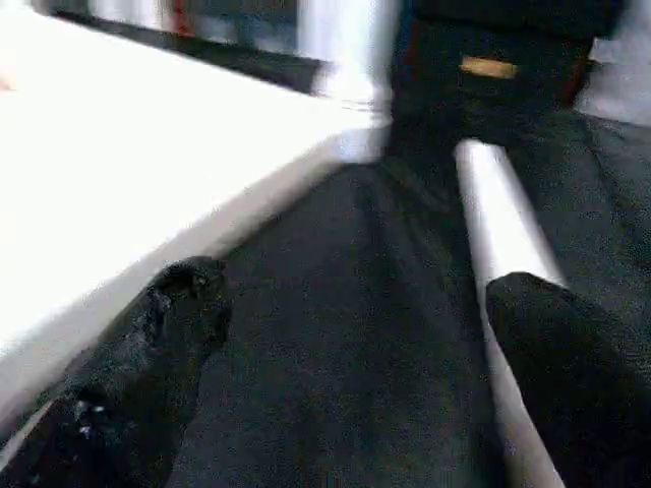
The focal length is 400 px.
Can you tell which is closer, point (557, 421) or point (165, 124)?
point (557, 421)

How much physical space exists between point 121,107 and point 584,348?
1.453ft

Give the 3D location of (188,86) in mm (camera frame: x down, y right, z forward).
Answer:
(-171, -146, 432)

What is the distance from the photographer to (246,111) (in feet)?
1.32

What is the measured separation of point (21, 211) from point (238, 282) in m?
0.15

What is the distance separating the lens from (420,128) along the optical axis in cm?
44.0

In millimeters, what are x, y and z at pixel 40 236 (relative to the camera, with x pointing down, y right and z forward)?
(-6, -168, 239)

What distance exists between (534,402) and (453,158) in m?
0.34

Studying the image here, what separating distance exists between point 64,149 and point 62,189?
65mm

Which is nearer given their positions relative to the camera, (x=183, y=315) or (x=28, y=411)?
(x=183, y=315)

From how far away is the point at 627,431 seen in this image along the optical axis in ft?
0.19

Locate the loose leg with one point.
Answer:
(488, 204)

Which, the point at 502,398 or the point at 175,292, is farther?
the point at 502,398

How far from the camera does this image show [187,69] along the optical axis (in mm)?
434

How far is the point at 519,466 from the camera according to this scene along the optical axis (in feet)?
0.53

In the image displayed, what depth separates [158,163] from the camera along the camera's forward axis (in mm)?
324

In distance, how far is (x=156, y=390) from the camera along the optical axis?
69 millimetres

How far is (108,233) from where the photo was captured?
24.9cm
